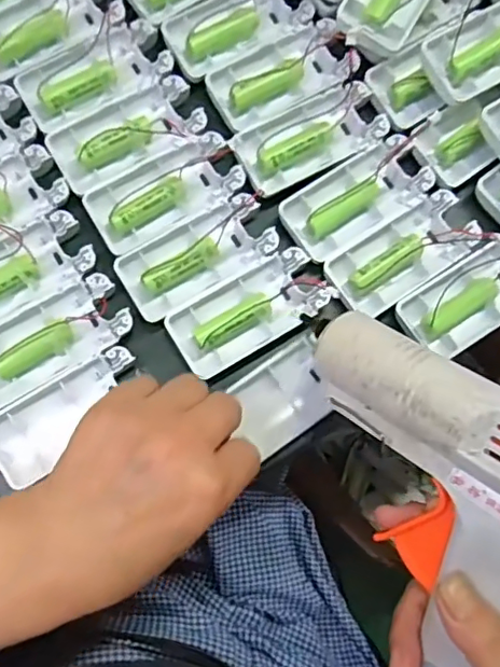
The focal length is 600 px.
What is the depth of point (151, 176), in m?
0.363
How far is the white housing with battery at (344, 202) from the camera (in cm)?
37.9
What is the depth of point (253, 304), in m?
0.353
